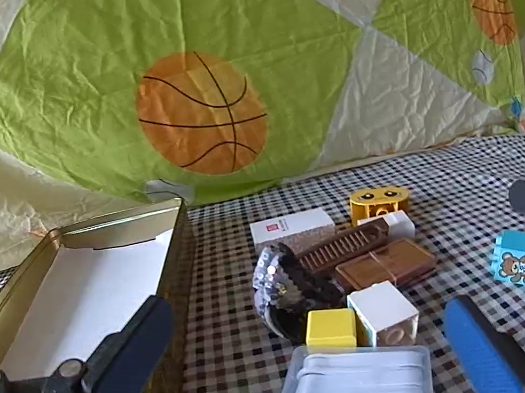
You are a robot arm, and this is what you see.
<question>Need depth of the open gold tin at (66, 304) from the camera. (in inches) Just the number.</question>
<answer>10.1</answer>
<question>I'm trying to figure out if the brown comb at (343, 246) or the white block at (383, 312) is closer to the camera. Which?</question>
<answer>white block</answer>
<question>I'm trying to tell which is farther from the camera, the brown flat box at (386, 264) or the yellow block at (330, 327).</question>
<answer>brown flat box</answer>
<question>How wide is the yellow block at (330, 327) where the fingers would close on it? (in inches) Just the number.</question>
<answer>1.2</answer>
<question>How distant is the white block at (383, 312) from the brown comb at (343, 246)? (in inches) Just the number.</question>
<answer>3.6</answer>
